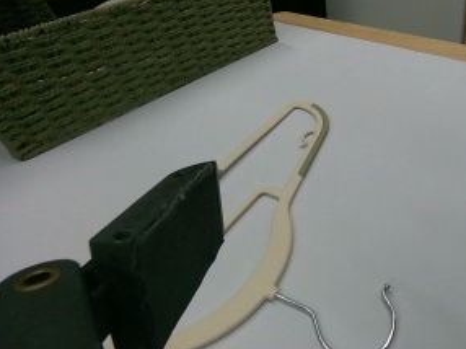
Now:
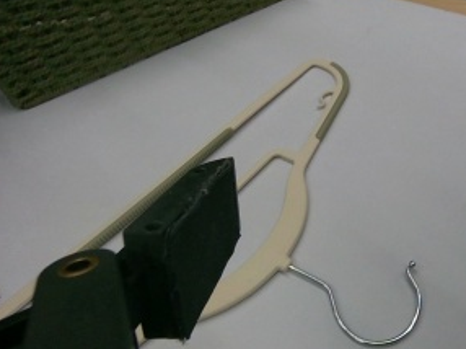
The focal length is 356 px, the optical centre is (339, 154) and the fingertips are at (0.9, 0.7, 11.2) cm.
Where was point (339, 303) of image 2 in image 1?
[323, 327]
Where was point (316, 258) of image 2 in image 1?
[301, 286]
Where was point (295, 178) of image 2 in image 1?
[280, 213]
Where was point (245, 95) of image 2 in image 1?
[232, 138]
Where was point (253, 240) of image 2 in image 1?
[242, 273]
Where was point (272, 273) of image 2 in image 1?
[261, 302]
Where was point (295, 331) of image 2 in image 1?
out of view
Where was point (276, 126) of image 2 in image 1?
[262, 165]
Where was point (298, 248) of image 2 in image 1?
[285, 277]
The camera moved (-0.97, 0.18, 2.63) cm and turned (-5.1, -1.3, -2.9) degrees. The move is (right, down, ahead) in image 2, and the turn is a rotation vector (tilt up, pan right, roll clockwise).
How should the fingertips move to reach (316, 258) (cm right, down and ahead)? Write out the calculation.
In image 1: (301, 286)
Lens distortion: small
Corrected for the turn = (301, 286) rotated by (5.1, 1.3, 2.9) degrees = (304, 249)
Shift in x = 304 − 316 = -12 px
Pixels from centre = 304 − 339 = -35 px
Depth = (focal length × move right − pixels from centre × move ahead) ÷ shift = (356 × (-0.97) − (-35) × 2.63) ÷ (-12) = (-345.32 − (-92.05)) ÷ (-12) = -253.27 ÷ (-12) = 21.1 cm
Right of the camera = (x − centre x) × depth ÷ focal length = (316 − 339) × 21.1 ÷ 356 = -1.4 cm
Down from the camera = (y − centre y) × depth ÷ focal length = (258 − 154) × 21.1 ÷ 356 = 6.2 cm
Offset = (right, down, depth) − fingertips = (-1.4, 6.2, 21.1) − (0.9, 0.7, 11.2) = (-2.3, 5.5, 9.9) cm
Would the fingertips close on that exact spot? no
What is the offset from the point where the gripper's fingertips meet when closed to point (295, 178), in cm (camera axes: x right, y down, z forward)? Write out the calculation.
In image 1: (280, 213)
Lens distortion: small
Corrected for the turn = (280, 213) rotated by (5.1, 1.3, 2.9) degrees = (287, 178)
Shift in x = 287 − 295 = -8 px, too small to triangulate
Depth ≈ 25.5 cm
Right of the camera = (x − centre x) × depth ÷ focal length = (295 − 339) × 25.5 ÷ 356 = -3.2 cm
Down from the camera = (y − centre y) × depth ÷ focal length = (178 − 154) × 25.5 ÷ 356 = 1.7 cm
Offset = (right, down, depth) − fingertips = (-3.2, 1.7, 25.5) − (0.9, 0.7, 11.2) = (-4.1, 1.0, 14.3) cm
Would the fingertips close on that exact spot? no
